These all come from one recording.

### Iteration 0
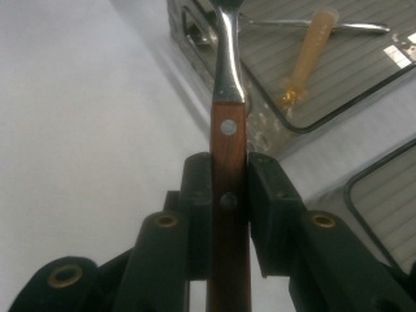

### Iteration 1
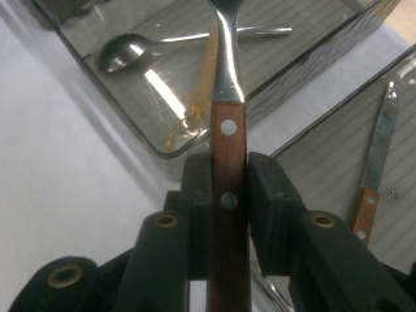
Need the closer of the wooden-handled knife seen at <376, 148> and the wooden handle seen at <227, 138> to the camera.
the wooden handle
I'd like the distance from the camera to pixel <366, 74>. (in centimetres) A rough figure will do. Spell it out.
twenty-six centimetres
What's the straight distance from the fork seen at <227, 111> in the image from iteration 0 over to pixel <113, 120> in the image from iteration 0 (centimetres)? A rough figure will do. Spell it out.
sixteen centimetres
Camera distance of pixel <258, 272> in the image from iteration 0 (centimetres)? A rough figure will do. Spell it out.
twenty centimetres
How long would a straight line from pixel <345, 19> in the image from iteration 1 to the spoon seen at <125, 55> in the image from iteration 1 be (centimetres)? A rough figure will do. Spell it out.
twenty-two centimetres
